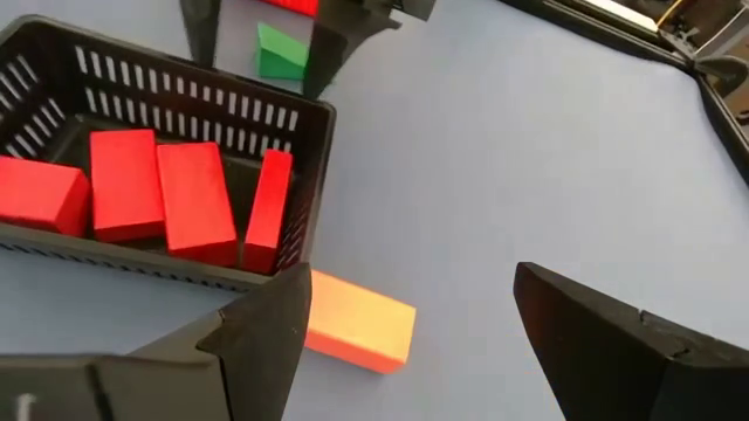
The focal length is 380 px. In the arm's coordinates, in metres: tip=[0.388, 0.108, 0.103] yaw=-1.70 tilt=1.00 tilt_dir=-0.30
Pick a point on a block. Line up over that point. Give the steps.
Block: pixel (359, 326)
Spot straight below the gripper: (353, 348)
Error right in the image ≈ 0.003 m
Error up in the image ≈ 0.009 m
Image right, in the arm's axes = (cos(yaw), sin(yaw)) = (cos(-1.70), sin(-1.70)) = (-0.129, -0.992)
Image up, in the arm's axes = (-sin(yaw), cos(yaw)) = (0.992, -0.129)
Move = error right × image right + error up × image up = 0.003 × (-0.129, -0.992) + 0.009 × (0.992, -0.129) = (0.009, -0.004) m
New position = tip + move = (0.388, 0.108) + (0.009, -0.004) = (0.397, 0.104) m
Distance to move = √(0.009² + (-0.004)²) = 0.010 m
Already lined up (within 0.02 m)? 0.010 < 0.02, so yes
